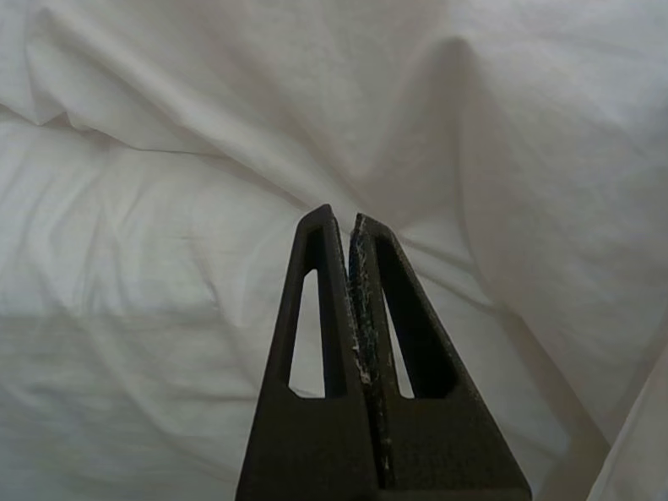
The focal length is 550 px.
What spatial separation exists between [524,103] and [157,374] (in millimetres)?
228

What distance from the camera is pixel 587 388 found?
23.1 cm

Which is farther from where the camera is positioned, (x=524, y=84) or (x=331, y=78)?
(x=331, y=78)

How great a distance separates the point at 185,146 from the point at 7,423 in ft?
0.672

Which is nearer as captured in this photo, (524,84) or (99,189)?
(524,84)

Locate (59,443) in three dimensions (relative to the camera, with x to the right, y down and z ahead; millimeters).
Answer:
(-174, 122, 334)

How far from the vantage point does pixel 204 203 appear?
0.290 metres

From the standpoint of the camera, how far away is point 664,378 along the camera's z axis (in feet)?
0.613

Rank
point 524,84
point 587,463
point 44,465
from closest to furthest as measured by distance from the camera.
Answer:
point 524,84 < point 587,463 < point 44,465

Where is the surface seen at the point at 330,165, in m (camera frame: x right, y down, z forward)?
(-0.002, -0.040, 0.255)

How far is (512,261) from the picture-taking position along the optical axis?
0.225 metres

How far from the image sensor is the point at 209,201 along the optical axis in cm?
29.0

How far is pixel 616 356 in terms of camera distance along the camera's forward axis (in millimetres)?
215

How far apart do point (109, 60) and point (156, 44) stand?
2.9cm

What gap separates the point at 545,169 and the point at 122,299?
0.212 m

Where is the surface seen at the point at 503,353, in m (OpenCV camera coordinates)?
(0.085, 0.052, 0.278)

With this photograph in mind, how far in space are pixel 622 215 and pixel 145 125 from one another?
250 mm

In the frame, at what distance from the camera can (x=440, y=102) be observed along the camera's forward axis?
0.205m

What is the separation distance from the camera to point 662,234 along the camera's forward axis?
0.194m

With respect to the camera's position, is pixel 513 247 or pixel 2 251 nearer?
pixel 513 247

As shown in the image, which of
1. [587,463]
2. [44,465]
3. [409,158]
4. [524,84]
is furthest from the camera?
[44,465]

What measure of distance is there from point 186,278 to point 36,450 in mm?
174

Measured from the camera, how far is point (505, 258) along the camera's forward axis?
0.230 meters
